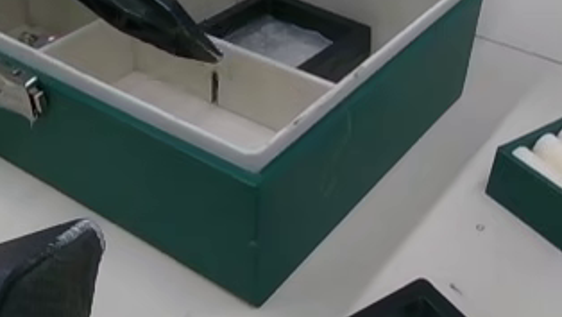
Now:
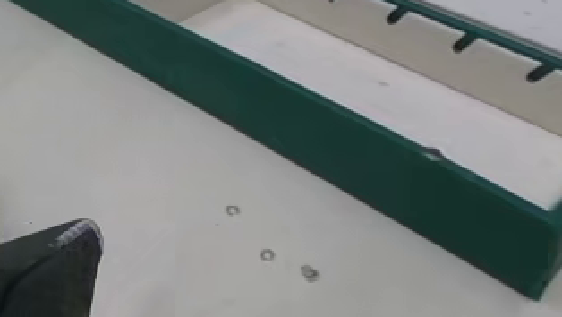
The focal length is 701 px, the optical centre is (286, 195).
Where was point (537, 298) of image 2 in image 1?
out of view
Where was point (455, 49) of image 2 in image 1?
out of view
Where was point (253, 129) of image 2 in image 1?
out of view
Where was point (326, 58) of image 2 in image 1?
out of view
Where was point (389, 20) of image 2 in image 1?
out of view
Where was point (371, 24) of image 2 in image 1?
out of view
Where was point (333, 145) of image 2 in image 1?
out of view
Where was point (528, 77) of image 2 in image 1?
out of view
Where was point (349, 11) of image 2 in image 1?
out of view
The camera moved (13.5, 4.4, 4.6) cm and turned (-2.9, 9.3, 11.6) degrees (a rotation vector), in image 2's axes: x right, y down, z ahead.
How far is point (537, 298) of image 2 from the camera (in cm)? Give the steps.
Match in image 1: out of view, so can't triangulate
Depth by eye: about 15.3 cm
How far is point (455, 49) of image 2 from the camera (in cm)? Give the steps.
Match in image 1: out of view, so can't triangulate
Depth by eye: about 19.6 cm
